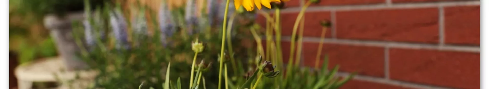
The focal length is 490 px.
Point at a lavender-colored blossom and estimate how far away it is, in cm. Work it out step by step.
Position in the image: (119, 29)
Endpoints: (115, 10), (123, 47)
Size in pixels = √((123 − 115)² + (47 − 10)²) = 38 px
True size ≈ 8.0 cm
Distance = focal length × true size ÷ size in pixels = 490 × 8.0 ÷ 38 = 103.2 cm
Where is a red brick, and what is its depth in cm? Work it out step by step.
Position in the image: (390, 25)
Endpoints: (336, 24), (437, 25)
Size in pixels = √((437 − 336)² + (25 − 24)²) = 101 px
True size ≈ 19.0 cm
Distance = focal length × true size ÷ size in pixels = 490 × 19.0 ÷ 101 = 92.2 cm
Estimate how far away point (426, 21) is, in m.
0.871
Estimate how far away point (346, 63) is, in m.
1.020
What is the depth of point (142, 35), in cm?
105.1
